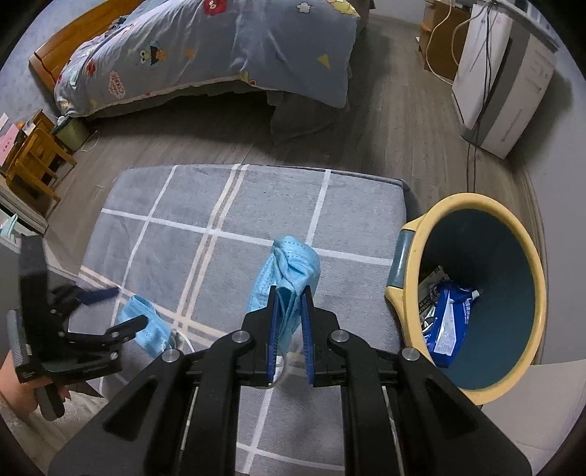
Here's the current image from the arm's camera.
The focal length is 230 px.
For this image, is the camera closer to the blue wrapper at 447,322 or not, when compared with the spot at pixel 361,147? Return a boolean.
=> true
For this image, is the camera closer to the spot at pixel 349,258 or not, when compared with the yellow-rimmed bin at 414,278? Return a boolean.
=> false
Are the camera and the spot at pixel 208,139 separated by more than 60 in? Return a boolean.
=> false
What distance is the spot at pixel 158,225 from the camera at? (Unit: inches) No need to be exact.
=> Its depth is about 12 in.
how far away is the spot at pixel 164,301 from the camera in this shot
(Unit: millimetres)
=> Looks like 248 mm.
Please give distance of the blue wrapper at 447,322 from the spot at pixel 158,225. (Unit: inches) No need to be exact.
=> That's roughly 19 in.
